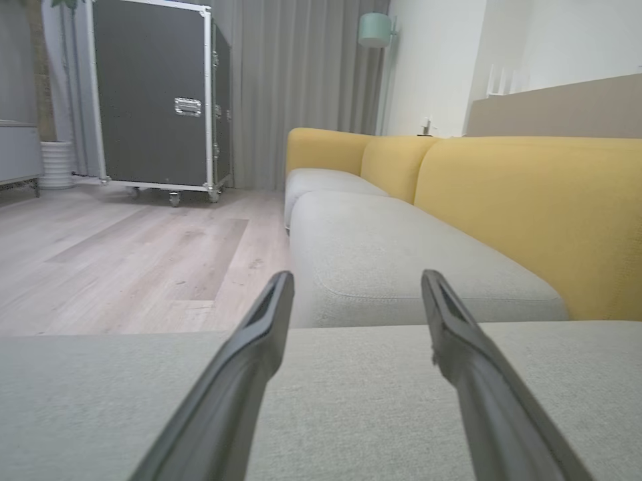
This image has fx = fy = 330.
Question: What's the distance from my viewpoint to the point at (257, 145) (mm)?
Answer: 3470

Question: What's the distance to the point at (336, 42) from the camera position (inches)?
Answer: 130

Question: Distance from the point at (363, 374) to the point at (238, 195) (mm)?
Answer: 2949

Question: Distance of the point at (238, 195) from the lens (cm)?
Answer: 309

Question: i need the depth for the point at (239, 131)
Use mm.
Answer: 3419

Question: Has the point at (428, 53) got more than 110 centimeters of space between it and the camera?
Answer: yep

